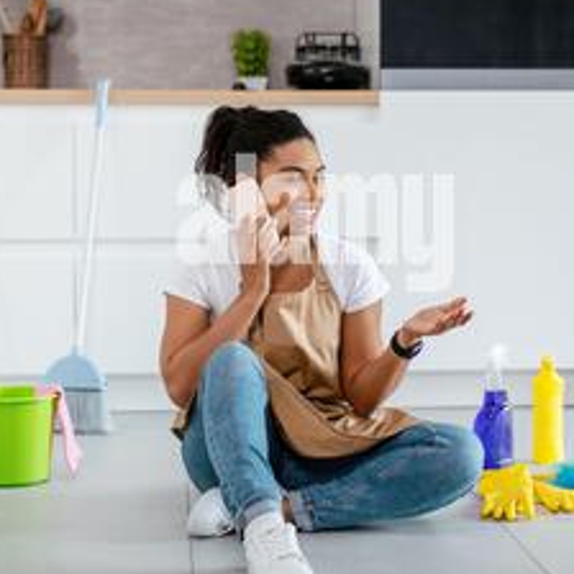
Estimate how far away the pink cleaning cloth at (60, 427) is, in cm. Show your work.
Opposite edges: (44, 384), (76, 470)
Real size ≈ 17.4 cm
Apparent size = √((76 - 44)² + (470 - 384)²) = 92 px
Focal length ≈ 1620 px
Depth = focal length × real size / apparent size = 1620 × 17.4 / 92 = 306.4 cm
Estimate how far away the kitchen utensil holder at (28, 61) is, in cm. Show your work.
Opposite edges: (24, 33), (24, 89)
Real size ≈ 14.9 cm
Apparent size = 89 - 33 = 56 px
Depth = focal length × real size / apparent size = 1620 × 14.9 / 56 = 431.0 cm
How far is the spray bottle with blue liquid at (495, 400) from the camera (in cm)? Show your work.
Opposite edges: (491, 348), (500, 467)
Real size ≈ 22.3 cm
Apparent size = √((500 - 491)² + (467 - 348)²) = 119 px
Depth = focal length × real size / apparent size = 1620 × 22.3 / 119 = 303.6 cm
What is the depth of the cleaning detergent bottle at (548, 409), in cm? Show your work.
Opposite edges: (547, 355), (547, 464)
Real size ≈ 21.5 cm
Apparent size = 464 - 355 = 109 px
Depth = focal length × real size / apparent size = 1620 × 21.5 / 109 = 319.5 cm
